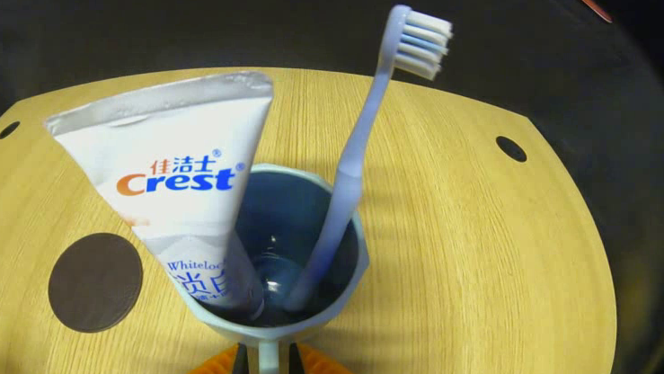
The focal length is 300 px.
Prompt: Along the viewing direction, how far away is the point at [42, 202]? I need it in centimeters.
Response: Around 20.0 cm.

Prompt: Estimate depth: the dark round coaster at pixel [96, 283]. I need it in centimeters.
Response: Maybe 16.2 cm.

Prompt: Which is nearest the camera out of the point at [438, 112] and the point at [462, 290]?
Response: That's the point at [462, 290].

Prompt: The point at [42, 202] is how far from the point at [473, 73]? I need it in centimeters.
Response: They're about 61.8 cm apart.

